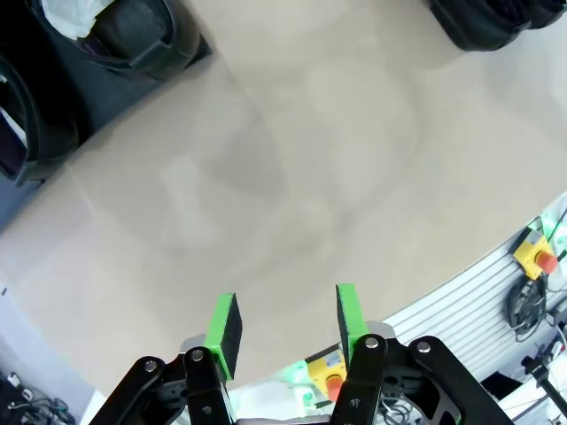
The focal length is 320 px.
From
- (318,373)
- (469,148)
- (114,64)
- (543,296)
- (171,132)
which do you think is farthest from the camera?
(543,296)

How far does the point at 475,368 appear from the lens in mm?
675

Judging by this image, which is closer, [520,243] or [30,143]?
[30,143]

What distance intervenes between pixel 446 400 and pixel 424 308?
1.907 ft

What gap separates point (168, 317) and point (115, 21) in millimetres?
351

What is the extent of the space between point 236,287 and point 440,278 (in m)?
0.278

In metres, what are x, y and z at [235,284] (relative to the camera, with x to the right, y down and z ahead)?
(-0.062, 0.082, 0.387)

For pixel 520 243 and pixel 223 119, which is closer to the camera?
pixel 223 119

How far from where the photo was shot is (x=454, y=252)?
1.311 feet

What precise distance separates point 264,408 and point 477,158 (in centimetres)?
57.7

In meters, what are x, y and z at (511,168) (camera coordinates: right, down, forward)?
(0.313, -0.068, 0.366)

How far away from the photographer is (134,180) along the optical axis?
0.337 m

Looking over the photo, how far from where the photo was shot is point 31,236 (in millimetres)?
346

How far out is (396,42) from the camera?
30.9cm

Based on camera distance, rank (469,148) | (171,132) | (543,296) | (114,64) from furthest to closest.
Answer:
1. (543,296)
2. (469,148)
3. (171,132)
4. (114,64)

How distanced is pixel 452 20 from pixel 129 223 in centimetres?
44.0

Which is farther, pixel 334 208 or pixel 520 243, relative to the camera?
pixel 520 243

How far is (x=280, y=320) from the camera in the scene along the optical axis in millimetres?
409

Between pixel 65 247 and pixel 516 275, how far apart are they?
33.66 inches

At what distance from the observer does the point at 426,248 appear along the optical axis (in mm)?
392

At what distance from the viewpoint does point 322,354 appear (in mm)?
581

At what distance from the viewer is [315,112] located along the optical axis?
330mm

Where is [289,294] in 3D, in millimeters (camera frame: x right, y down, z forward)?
(4, 96, 396)
